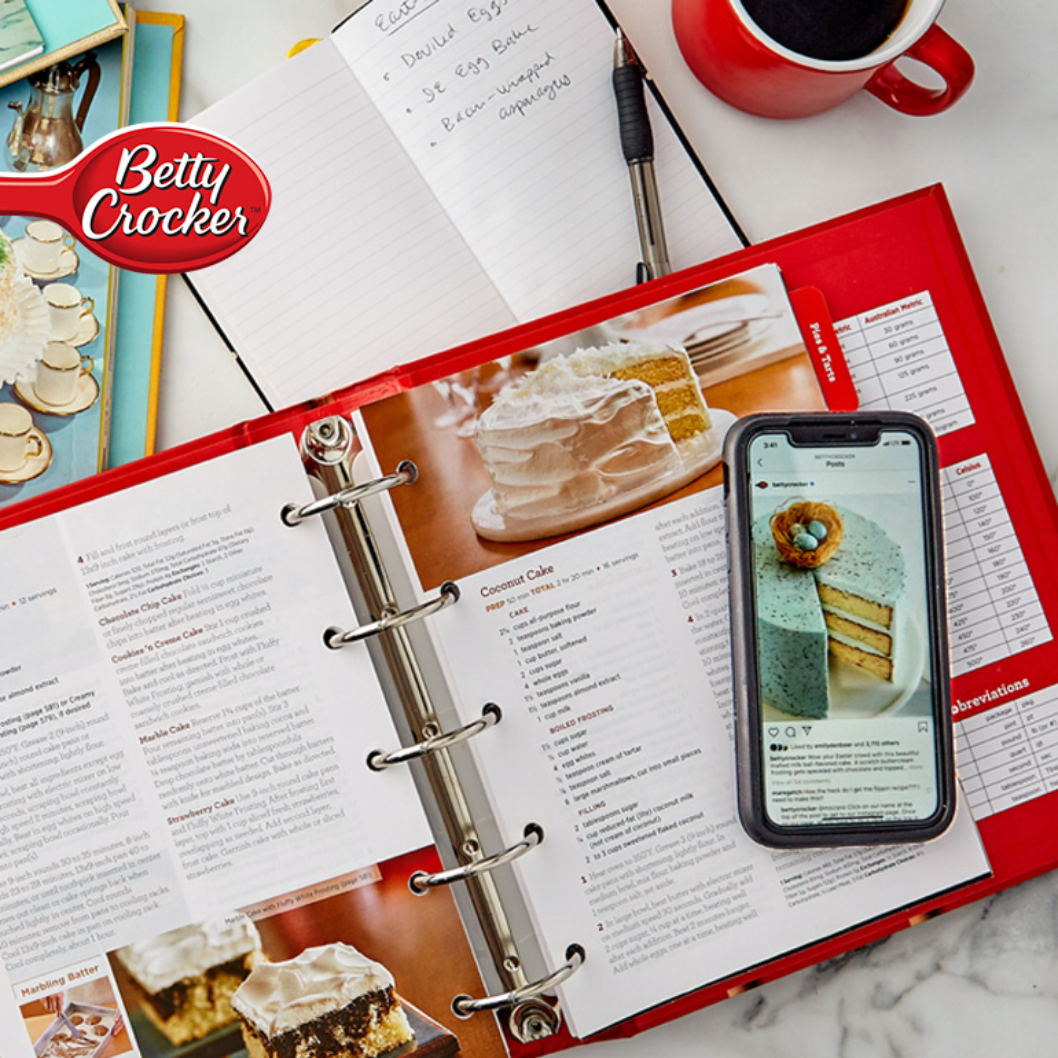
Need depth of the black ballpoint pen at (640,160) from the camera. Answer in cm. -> Estimated at 57.8 centimetres.
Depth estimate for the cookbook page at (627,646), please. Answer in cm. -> I'd estimate 54.2 centimetres.
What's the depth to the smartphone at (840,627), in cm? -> Approximately 53.5 centimetres.
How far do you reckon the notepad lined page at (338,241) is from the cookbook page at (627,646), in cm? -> I'd say 19.0 centimetres.
